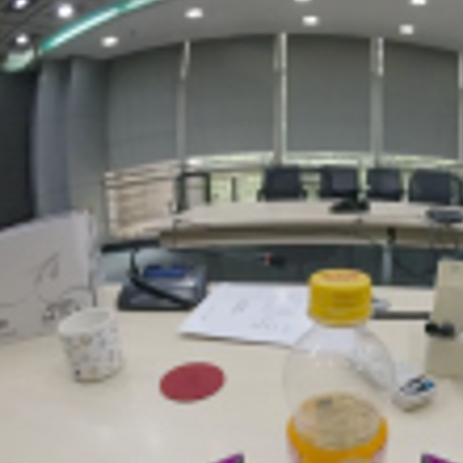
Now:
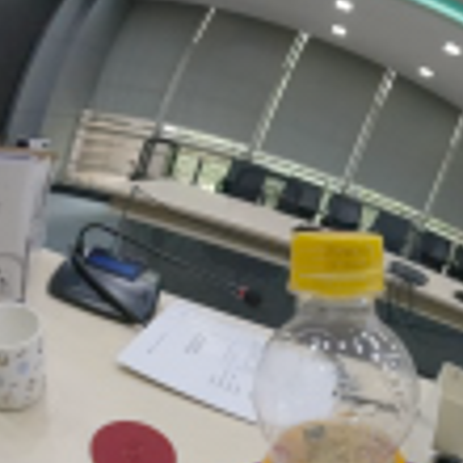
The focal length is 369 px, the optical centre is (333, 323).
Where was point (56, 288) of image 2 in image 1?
[123, 302]
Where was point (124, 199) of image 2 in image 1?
[169, 233]
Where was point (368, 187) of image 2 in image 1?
[400, 153]
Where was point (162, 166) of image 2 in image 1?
[199, 197]
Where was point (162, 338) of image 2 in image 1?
[212, 309]
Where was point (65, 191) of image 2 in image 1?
[116, 249]
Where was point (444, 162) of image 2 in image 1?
[460, 106]
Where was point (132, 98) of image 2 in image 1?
[147, 147]
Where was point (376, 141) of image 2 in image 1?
[390, 107]
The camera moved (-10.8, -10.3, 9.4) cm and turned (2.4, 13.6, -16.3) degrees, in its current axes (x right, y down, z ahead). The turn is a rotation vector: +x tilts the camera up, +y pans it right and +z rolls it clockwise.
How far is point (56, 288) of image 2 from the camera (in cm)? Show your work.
Match in image 1: (123, 302)
Lens distortion: too large to triangulate
Depth ~ 47.1 cm
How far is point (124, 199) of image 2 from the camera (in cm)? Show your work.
Match in image 1: (169, 233)
Lens distortion: too large to triangulate
Depth ~ 144.8 cm
